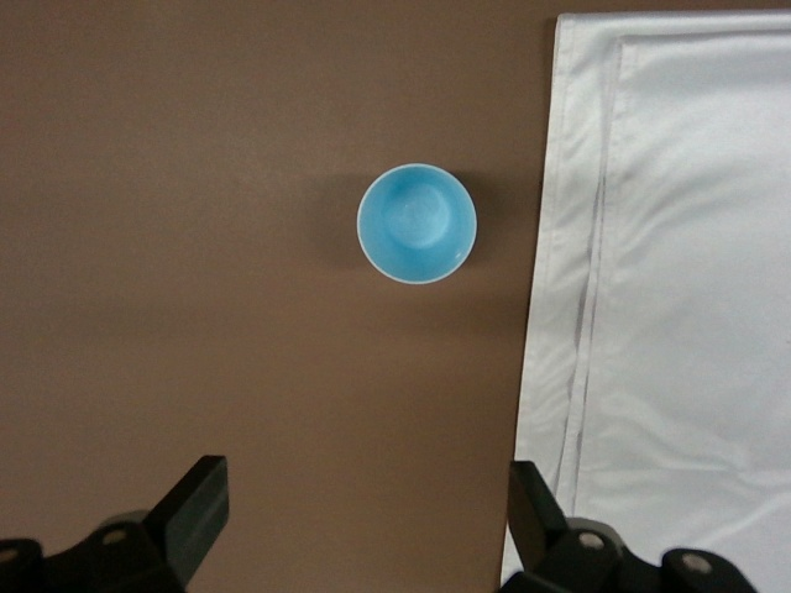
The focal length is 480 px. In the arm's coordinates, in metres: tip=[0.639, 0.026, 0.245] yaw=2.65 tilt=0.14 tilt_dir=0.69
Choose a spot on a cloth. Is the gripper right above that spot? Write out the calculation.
Cloth: pixel (655, 408)
Where the gripper would land: (402, 312)
Gap right in the image ≈ 0.219 m
Gap up in the image ≈ -0.088 m
Image right, in the arm's axes = (cos(yaw), sin(yaw)) = (cos(2.65), sin(2.65)) = (-0.882, 0.472)
Image up, in the arm's axes = (-sin(yaw), cos(yaw)) = (-0.472, -0.882)
Move = gap right × image right + gap up × image up = 0.219 × (-0.882, 0.472) + (-0.088) × (-0.472, -0.882) = (-0.152, 0.181) m
Goal = tip + move = (0.639, 0.026) + (-0.152, 0.181) = (0.487, 0.207) m
Distance to move = √((-0.152)² + 0.181²) = 0.236 m
Lined up (within 0.02 m)? 0.236 ≥ 0.02, so no
